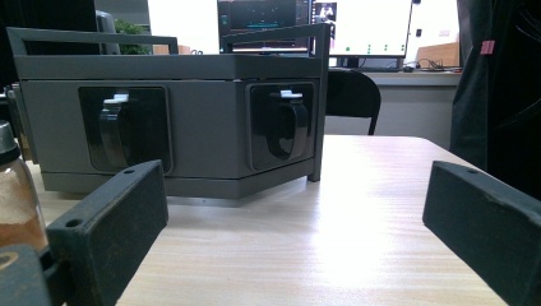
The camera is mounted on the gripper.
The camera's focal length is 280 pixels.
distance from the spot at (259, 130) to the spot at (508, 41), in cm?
138.3 centimeters.
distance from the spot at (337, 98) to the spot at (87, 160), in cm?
91.3 centimeters.
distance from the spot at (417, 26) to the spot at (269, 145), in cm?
430.6 centimeters.
